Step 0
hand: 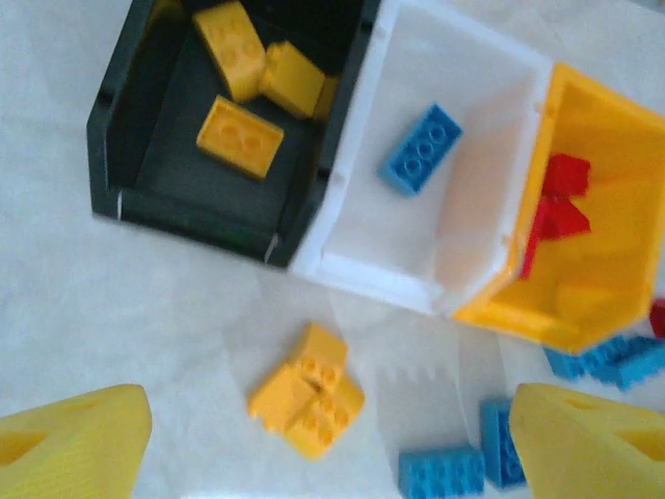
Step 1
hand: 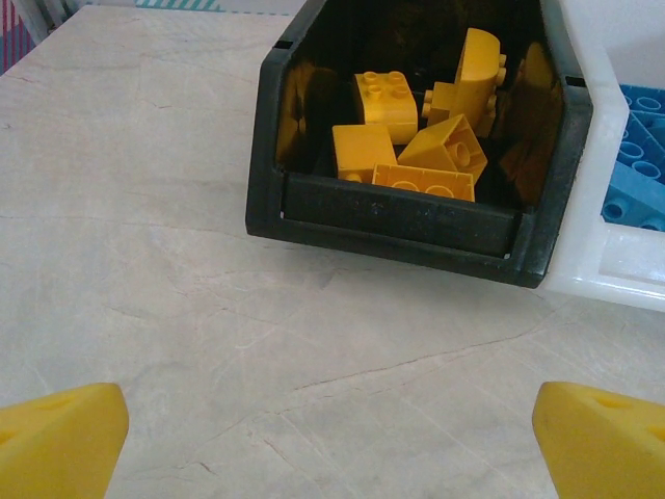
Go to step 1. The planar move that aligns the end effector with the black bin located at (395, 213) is 0.027 m to the right and 0.015 m up.
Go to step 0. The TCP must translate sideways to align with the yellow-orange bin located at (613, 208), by 0.225 m to the right.
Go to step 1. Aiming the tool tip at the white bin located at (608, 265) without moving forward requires 0.103 m to the right and 0.003 m up.
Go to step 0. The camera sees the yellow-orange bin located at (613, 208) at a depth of 0.317 m.
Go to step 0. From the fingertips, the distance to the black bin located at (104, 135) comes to 0.176 m.
